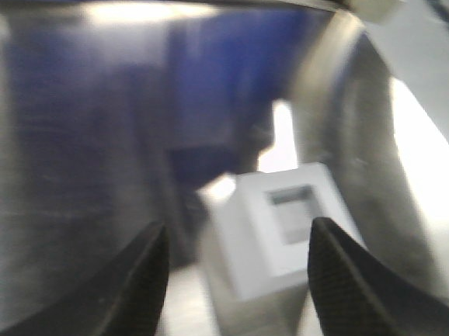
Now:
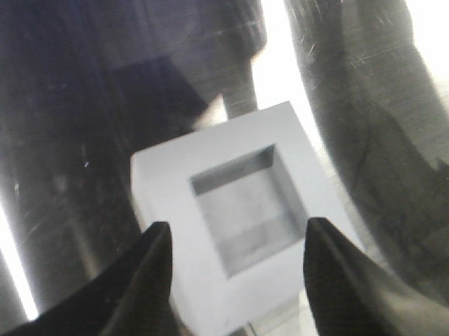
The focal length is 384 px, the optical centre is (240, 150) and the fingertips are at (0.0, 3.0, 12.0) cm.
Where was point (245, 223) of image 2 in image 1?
[292, 227]
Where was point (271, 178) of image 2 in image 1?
[308, 205]
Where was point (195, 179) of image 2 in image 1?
[271, 195]
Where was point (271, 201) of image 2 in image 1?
[307, 217]
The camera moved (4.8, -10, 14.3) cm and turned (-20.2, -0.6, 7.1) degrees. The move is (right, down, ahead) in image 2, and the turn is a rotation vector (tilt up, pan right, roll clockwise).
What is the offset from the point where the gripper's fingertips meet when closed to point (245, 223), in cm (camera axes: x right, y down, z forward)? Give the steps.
Match in image 1: (292, 227)
Lens distortion: small
With the camera's turn undone = (292, 227) rotated by (20.2, 0.6, -7.1) degrees = (297, 83)
Shift in y = 83 - 223 = -140 px
Pixels from centre = 83 - 150 = -67 px
Depth = (focal length * move down - pixels from centre * move ahead) / shift = (384 * (-10) - (-67) * 14.3) / (-140) = (-3840 - (-958.1)) / (-140) = -2881.9 / (-140) = 20.6 cm
Right of the camera = (x - centre x) * depth / focal length = (245 - 240) * 20.6 / 384 = 0.3 cm
Down from the camera = (y - centre y) * depth / focal length = (223 - 150) * 20.6 / 384 = 3.9 cm
Offset = (right, down, depth) - fingertips = (0.3, 3.9, 20.6) - (0.0, 3.0, 12.0) = (0.3, 0.9, 8.6) cm
Between the fingers? no
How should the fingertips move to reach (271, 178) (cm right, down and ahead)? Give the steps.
Match in image 1: (308, 205)
Lens distortion: small
With the camera's turn undone = (308, 205) rotated by (20.2, 0.6, -7.1) degrees = (311, 59)
Shift in y = 59 - 178 = -119 px
Pixels from centre = 59 - 150 = -91 px
Depth = (focal length * move down - pixels from centre * move ahead) / shift = (384 * (-10) - (-91) * 14.3) / (-119) = (-3840 - (-1301.3)) / (-119) = -2538.7 / (-119) = 21.3 cm
Right of the camera = (x - centre x) * depth / focal length = (271 - 240) * 21.3 / 384 = 1.7 cm
Down from the camera = (y - centre y) * depth / focal length = (178 - 150) * 21.3 / 384 = 1.6 cm
Offset = (right, down, depth) - fingertips = (1.7, 1.6, 21.3) - (0.0, 3.0, 12.0) = (1.7, -1.4, 9.3) cm
Between the fingers? no
